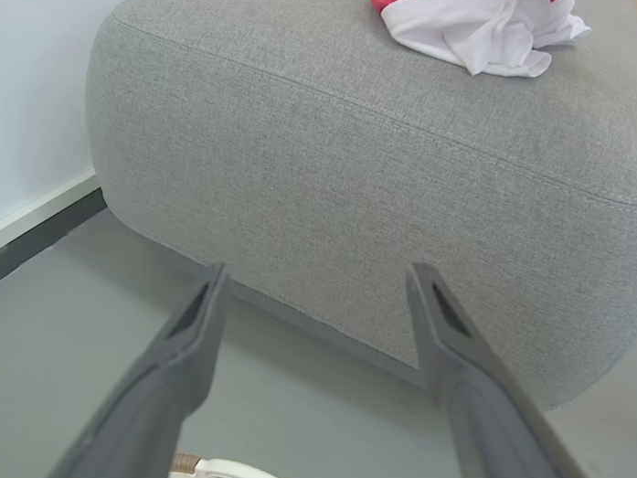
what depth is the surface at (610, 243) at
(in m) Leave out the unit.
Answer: 0.298
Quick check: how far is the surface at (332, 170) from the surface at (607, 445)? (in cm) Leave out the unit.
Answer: 45.9
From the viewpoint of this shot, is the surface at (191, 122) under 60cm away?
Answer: yes
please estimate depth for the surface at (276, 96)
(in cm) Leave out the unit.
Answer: 34.3
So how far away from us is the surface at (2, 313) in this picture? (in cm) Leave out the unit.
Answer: 50.2
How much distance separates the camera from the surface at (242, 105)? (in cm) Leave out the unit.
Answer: 35.1
